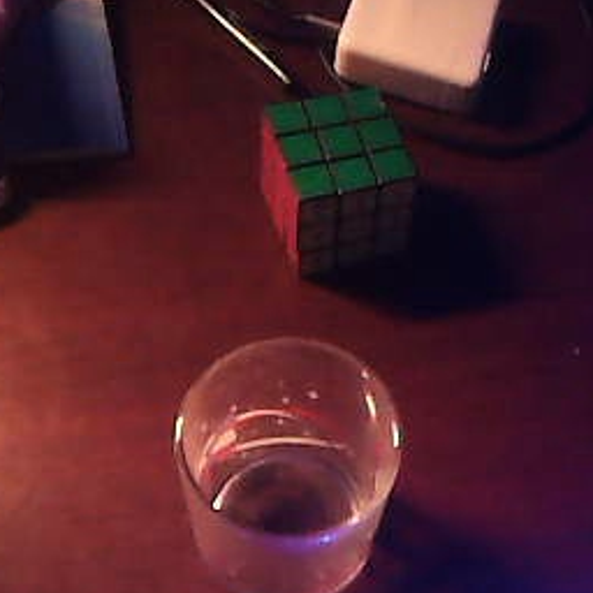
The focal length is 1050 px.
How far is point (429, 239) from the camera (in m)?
0.54
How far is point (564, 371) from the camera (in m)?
0.51
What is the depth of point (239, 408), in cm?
41.2
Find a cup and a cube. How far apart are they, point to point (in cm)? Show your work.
Cup: pixel (286, 429), depth ≈ 44.1 cm
Cube: pixel (337, 174), depth ≈ 47.3 cm
Difference across the image ≈ 11.4 cm
Depth difference = 47.3 - 44.1 = 3.2 cm
Distance = √(difference across the image² + depth difference²) = √(11.4² + 3.2²) = 11.8 cm
